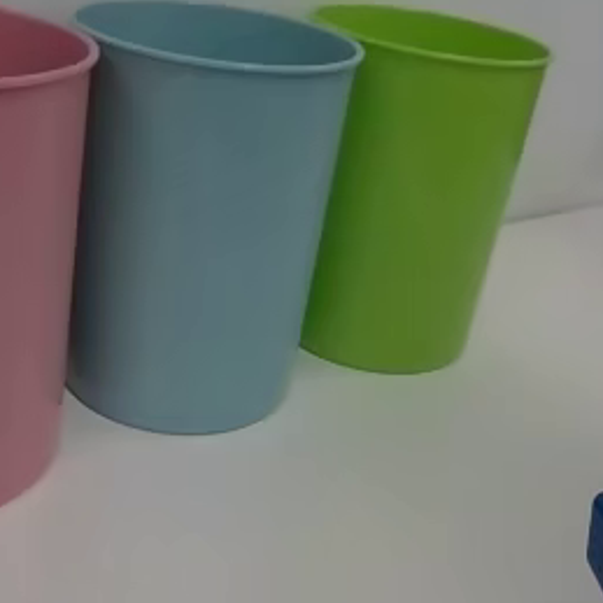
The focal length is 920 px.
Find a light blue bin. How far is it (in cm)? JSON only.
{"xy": [206, 168], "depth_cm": 46.9}
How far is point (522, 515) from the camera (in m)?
0.511
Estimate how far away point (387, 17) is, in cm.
67.4
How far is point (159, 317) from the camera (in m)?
0.509
